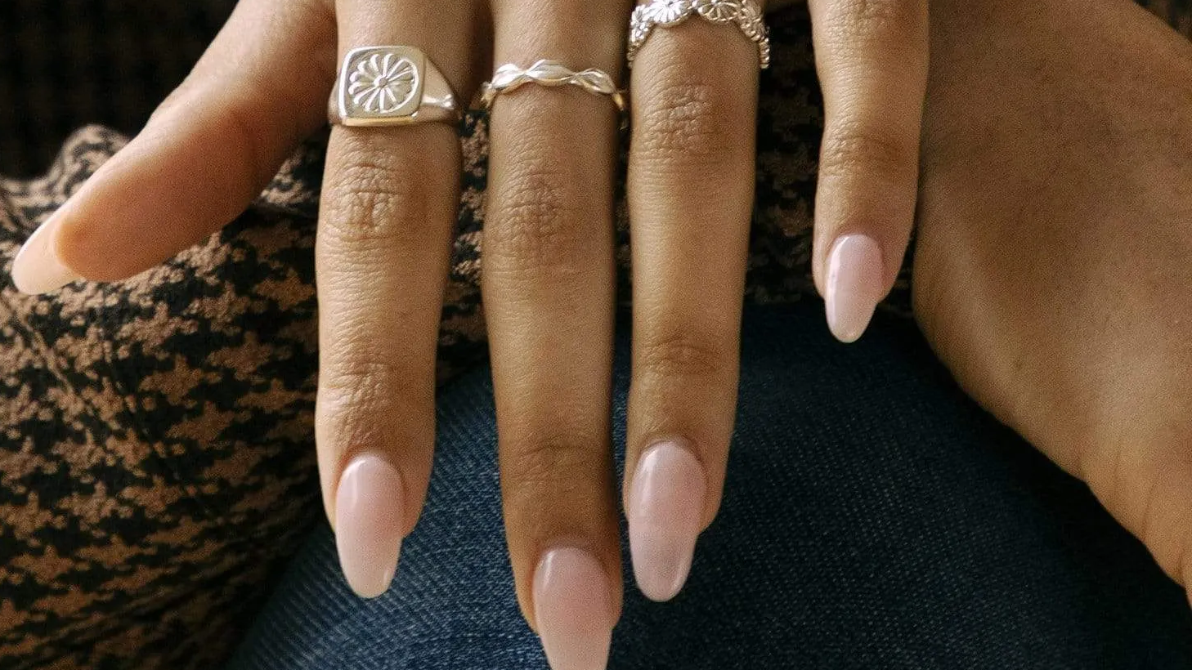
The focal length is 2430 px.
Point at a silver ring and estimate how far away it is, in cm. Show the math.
Pixel: (549, 79)
Edge pixels: (482, 82), (616, 82)
Apparent size = 616 - 482 = 134 px
Physical size ≈ 1.9 cm
Distance from the camera = focal length × physical size / apparent size = 2430 × 1.9 / 134 = 34.5 cm
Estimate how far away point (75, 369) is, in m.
0.351
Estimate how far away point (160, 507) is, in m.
0.350
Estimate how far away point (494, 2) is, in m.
0.358
